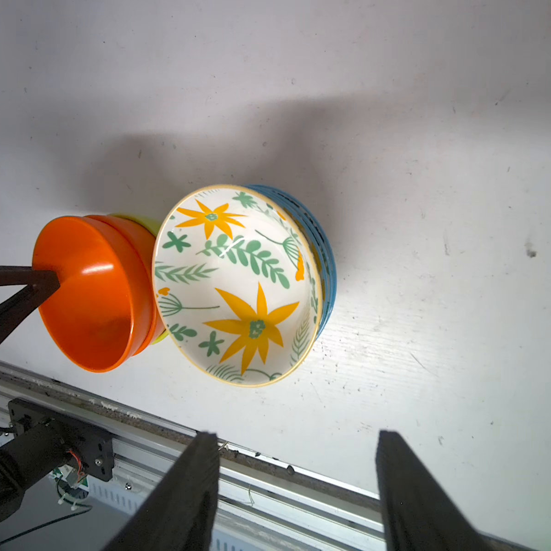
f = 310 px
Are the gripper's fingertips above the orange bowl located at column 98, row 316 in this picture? No.
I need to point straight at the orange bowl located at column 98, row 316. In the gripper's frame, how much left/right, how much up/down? To center the orange bowl located at column 98, row 316 on the tool axis, the gripper moves 18.6 centimeters to the left and 7.5 centimeters down.
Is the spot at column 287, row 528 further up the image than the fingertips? No.
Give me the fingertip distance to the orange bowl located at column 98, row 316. Measured at the fingertips, my distance to the orange bowl located at column 98, row 316 is 26.8 centimeters.
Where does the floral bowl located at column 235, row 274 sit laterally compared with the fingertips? I need to move sideways to line up with the floral bowl located at column 235, row 274, and the move is 4.8 centimeters to the left.
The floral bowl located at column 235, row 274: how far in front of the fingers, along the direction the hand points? Looking down the gripper's axis, the fingertips are behind the floral bowl located at column 235, row 274 by 15.4 centimeters.
